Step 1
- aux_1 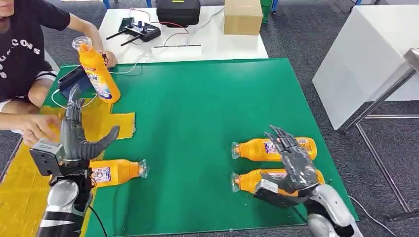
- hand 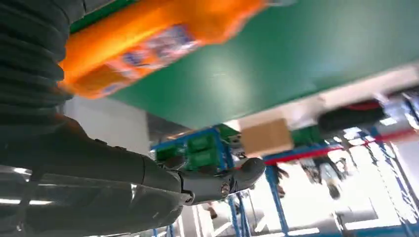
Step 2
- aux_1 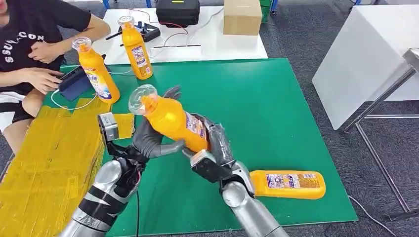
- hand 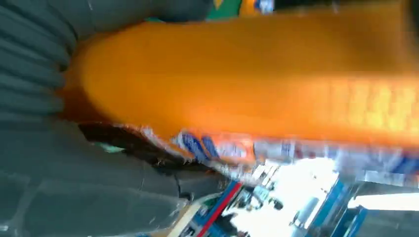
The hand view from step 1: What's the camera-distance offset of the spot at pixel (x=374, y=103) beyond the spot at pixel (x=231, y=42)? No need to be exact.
22 inches.
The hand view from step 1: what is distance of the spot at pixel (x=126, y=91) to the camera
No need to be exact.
Looks like 18 inches.
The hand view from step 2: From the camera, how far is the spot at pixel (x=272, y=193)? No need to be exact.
155 inches from the camera.
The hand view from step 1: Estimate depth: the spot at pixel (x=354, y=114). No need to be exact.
37 inches from the camera.
